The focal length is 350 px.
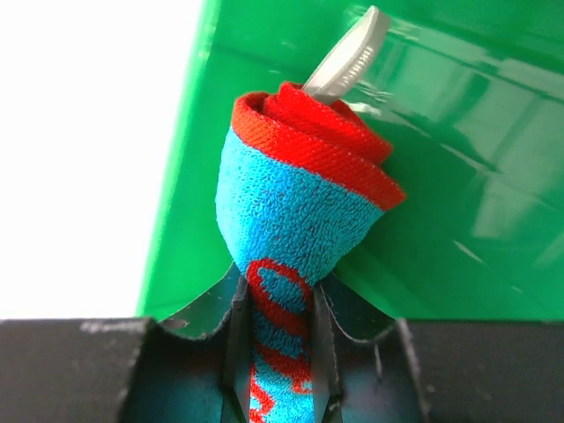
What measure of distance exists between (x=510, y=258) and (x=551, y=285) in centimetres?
1.3

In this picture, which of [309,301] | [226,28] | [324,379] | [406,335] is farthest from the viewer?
[226,28]

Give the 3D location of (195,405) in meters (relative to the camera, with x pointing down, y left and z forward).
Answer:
(0.032, 0.015, 0.057)

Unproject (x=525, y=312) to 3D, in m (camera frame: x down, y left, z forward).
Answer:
(0.031, -0.078, 0.110)

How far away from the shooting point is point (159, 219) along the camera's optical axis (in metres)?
0.178

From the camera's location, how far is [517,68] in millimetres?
107

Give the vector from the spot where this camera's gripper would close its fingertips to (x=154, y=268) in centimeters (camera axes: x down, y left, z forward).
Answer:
(1.0, 7.0, 4.0)

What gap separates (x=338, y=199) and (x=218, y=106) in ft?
0.272

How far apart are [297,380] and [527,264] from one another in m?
0.082

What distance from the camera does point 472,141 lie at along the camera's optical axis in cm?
11.9

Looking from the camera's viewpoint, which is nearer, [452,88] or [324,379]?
[324,379]

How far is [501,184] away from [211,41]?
0.118 metres

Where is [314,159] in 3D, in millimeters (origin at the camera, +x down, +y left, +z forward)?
(-15, -8, 92)

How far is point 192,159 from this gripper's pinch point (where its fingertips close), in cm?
6.3

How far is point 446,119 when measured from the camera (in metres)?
0.126

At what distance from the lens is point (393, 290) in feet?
0.482

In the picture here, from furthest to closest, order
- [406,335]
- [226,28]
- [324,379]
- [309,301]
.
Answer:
1. [226,28]
2. [309,301]
3. [324,379]
4. [406,335]

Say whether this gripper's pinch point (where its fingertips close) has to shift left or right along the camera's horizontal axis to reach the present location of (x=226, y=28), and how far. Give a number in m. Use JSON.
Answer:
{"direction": "left", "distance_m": 0.022}

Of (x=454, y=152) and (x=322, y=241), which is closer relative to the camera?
(x=322, y=241)

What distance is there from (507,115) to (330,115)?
62mm

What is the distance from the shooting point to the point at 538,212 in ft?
0.348

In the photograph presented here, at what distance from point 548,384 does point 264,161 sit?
0.078 meters

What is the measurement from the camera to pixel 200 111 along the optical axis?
0.489ft

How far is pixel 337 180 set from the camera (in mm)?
95

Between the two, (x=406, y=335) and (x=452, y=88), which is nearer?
(x=406, y=335)

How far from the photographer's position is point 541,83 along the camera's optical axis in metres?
0.103

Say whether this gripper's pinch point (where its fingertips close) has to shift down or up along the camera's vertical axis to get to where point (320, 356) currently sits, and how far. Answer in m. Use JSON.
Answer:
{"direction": "down", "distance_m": 0.018}
